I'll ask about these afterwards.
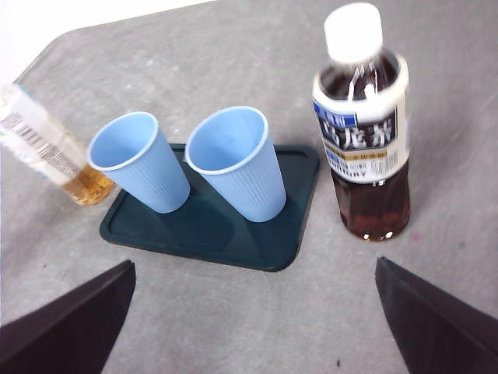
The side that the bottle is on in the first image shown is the right.
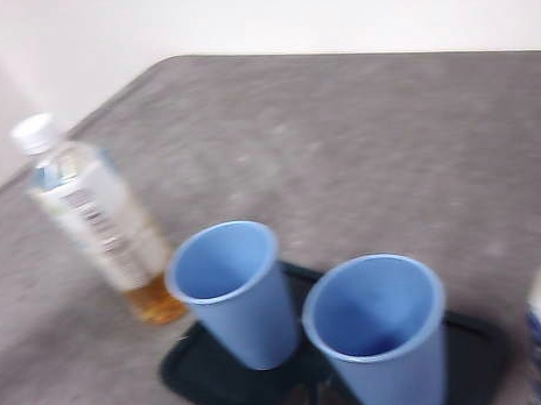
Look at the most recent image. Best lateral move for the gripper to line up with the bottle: left.
